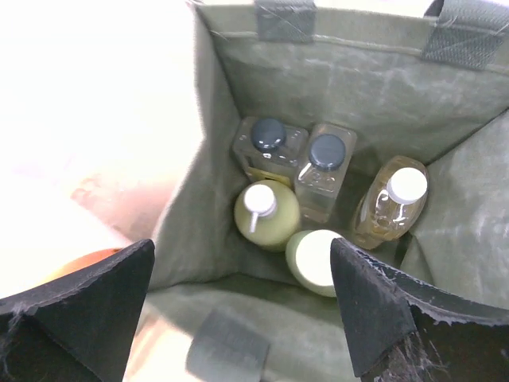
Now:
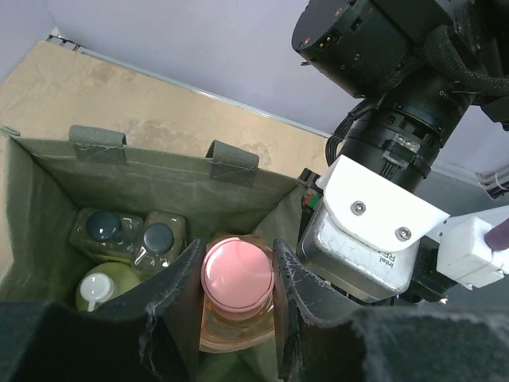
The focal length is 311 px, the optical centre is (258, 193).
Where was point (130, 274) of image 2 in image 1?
[287, 193]
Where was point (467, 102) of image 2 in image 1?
moved
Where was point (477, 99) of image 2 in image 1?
moved
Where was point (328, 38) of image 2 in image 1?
out of view
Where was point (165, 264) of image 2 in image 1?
[330, 184]
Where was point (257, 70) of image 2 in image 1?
out of view
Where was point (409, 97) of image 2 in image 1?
moved
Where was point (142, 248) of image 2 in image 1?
[308, 163]
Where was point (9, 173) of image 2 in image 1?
[193, 44]
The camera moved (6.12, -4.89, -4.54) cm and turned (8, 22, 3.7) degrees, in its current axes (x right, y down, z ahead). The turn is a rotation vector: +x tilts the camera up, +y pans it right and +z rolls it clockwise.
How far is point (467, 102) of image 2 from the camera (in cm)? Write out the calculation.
Same point in image 1: it moved, so can't triangulate
Estimated depth ≈ 17.7 cm
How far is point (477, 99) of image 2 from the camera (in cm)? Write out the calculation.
Same point in image 1: it moved, so can't triangulate
Estimated depth ≈ 16.7 cm
